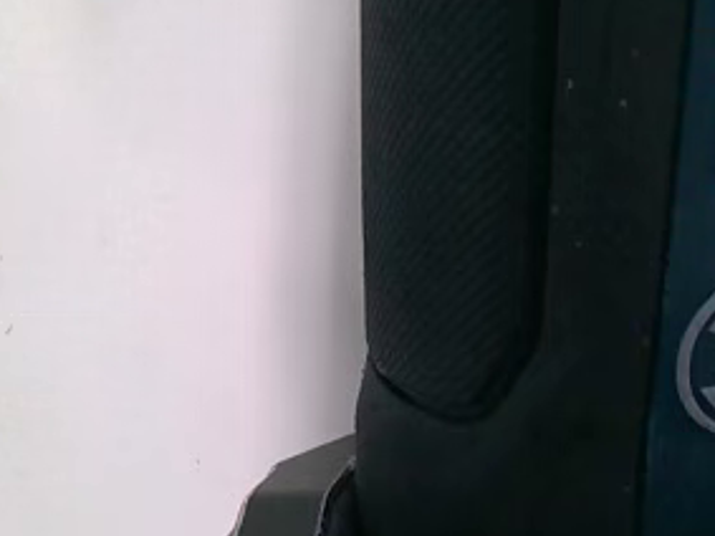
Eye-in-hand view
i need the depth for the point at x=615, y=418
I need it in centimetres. 6 cm
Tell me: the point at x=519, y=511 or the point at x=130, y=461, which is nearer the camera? the point at x=519, y=511
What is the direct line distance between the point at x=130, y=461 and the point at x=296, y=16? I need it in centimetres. 6 cm
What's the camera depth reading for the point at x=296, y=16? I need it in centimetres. 11 cm
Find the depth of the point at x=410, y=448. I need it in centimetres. 7 cm
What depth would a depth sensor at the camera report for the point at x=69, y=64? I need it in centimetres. 13 cm
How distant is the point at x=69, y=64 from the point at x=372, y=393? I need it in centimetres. 7 cm
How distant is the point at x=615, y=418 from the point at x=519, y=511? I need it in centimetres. 1 cm
